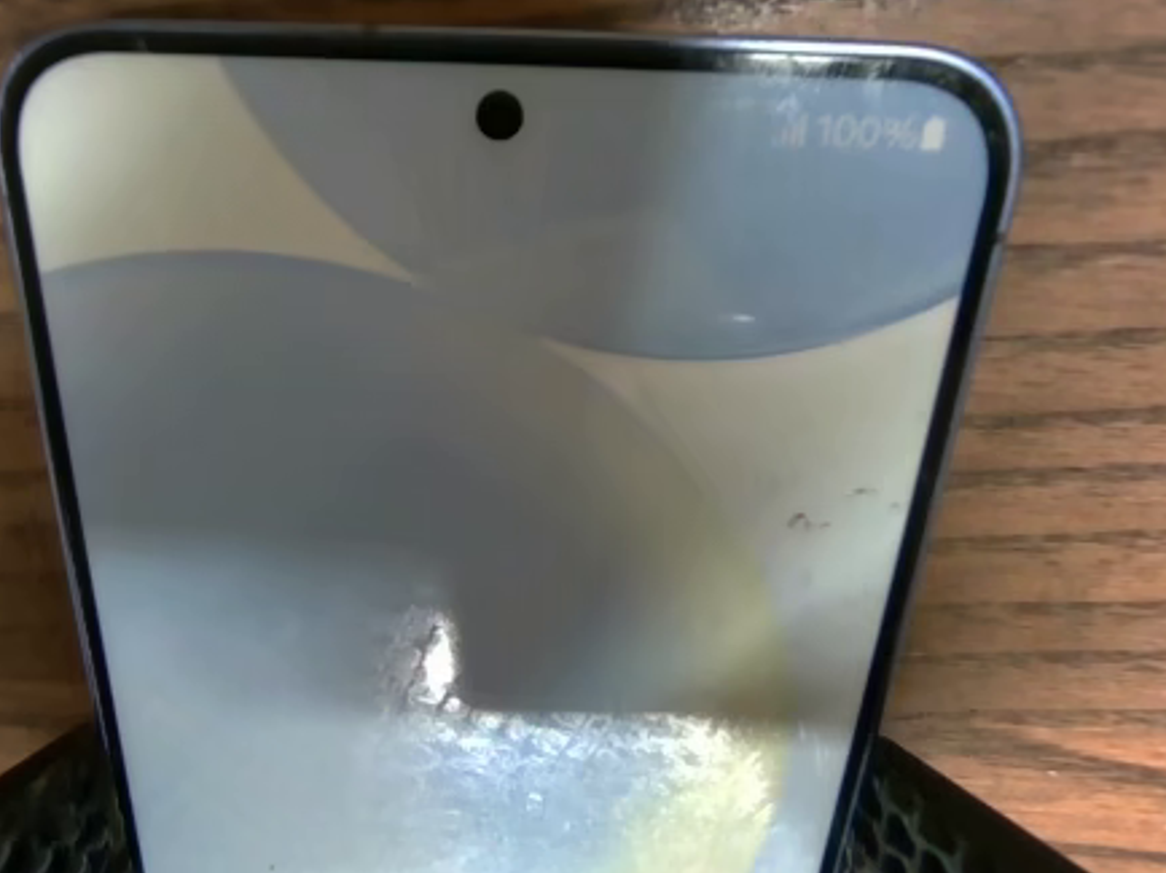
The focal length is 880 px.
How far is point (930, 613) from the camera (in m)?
0.088
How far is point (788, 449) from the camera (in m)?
0.078
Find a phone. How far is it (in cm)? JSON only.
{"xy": [506, 304], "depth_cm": 7.3}
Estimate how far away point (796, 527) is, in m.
0.081
